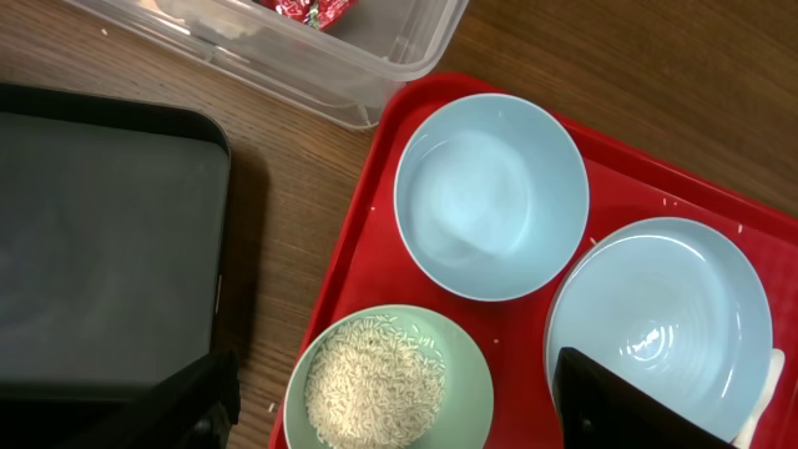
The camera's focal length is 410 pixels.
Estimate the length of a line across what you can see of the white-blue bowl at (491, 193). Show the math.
Actual size ≈ 12.0 cm
Opposite edges: (491, 94), (491, 299)
Size in the image = 299 - 94 = 205 px
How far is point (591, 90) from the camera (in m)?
0.298
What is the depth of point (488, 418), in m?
0.236
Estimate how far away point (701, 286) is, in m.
0.311
